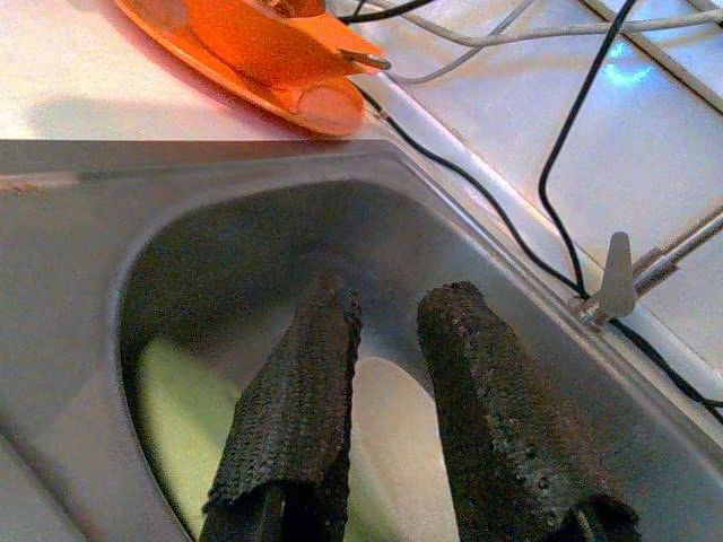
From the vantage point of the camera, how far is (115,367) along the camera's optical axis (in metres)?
0.12

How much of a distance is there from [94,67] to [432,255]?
0.29 m

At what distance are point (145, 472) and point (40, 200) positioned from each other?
98 mm

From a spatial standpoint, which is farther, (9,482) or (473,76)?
(473,76)

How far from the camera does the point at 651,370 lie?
443 millimetres

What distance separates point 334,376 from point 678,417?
1.485ft

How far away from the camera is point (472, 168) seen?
19.43 inches

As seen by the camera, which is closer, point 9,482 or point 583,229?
point 9,482

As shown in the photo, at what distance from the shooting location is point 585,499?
5.4 centimetres

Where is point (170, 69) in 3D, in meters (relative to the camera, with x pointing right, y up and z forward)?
(-0.118, 0.120, 0.275)

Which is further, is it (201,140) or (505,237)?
(505,237)

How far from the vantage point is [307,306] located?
0.09 metres

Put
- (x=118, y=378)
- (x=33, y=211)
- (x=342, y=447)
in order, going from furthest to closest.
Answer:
1. (x=33, y=211)
2. (x=118, y=378)
3. (x=342, y=447)

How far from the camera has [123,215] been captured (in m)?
0.17

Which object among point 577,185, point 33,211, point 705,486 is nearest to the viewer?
point 33,211

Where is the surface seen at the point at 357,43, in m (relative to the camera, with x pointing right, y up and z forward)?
(-0.004, 0.198, 0.401)

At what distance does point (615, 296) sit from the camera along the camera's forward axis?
39.0 cm

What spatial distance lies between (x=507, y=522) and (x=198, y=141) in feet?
0.76

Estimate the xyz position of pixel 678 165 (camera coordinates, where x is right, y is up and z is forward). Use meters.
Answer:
(0.298, 0.094, 0.421)

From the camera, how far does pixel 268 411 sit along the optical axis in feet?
0.21

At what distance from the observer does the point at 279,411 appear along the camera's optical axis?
0.204ft

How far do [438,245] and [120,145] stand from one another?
0.29 meters
